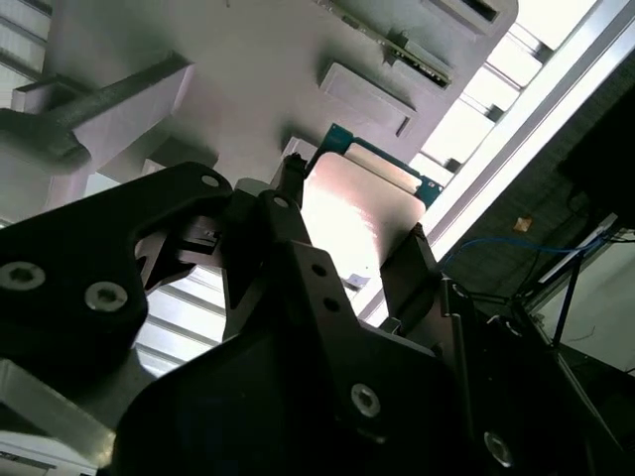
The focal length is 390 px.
depth order the cpu near (357, 208) vs the surface at (203, 160) - farther ... The surface at (203, 160)
the surface at (437, 224) depth ... 28.2 centimeters
camera proximity the surface at (106, 114) vs the surface at (512, 209) ... The surface at (106, 114)
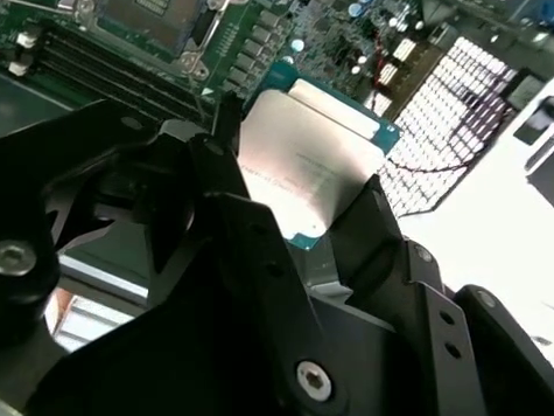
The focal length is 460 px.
depth order the surface at (78, 116) vs the cpu near (310, 152) - farther ... The cpu near (310, 152)
the surface at (138, 295) depth ... 21.0 centimeters
camera proximity the surface at (162, 102) vs the surface at (440, 278) ... The surface at (440, 278)
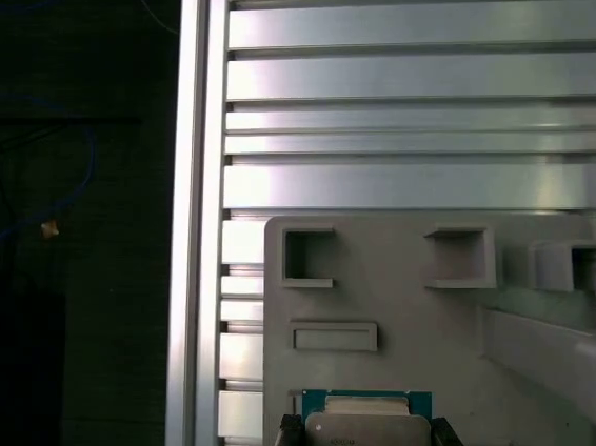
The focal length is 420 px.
depth order the cpu near (370, 444) vs the surface at (517, 45) - farther ... The surface at (517, 45)
the surface at (134, 254) depth ... 110.4 centimeters
camera proximity the surface at (554, 28) vs the surface at (25, 217) ... The surface at (554, 28)
